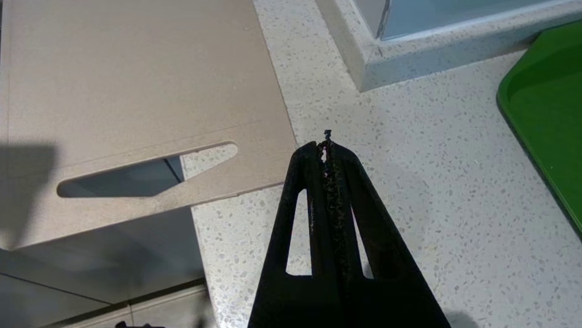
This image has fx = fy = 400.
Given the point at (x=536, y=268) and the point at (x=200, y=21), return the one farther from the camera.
the point at (x=200, y=21)
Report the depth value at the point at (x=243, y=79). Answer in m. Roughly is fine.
about 0.36 m
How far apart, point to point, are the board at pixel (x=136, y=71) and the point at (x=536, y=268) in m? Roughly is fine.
about 0.37 m
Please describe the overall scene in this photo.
A black gripper points over a pale, speckled countertop. A light brown board with an elongated cut-out lies on the left and extends past the counter's edge, while a green tray-like object is partly visible on the right. A raised ledge of similar speckled material runs along the top right, and grey panels and part of the floor can be seen at the lower left.
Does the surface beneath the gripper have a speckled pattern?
Yes, the surface is pale with a speckled pattern.
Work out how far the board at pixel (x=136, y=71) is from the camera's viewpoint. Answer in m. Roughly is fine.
about 0.36 m
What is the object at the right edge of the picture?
A green tray.
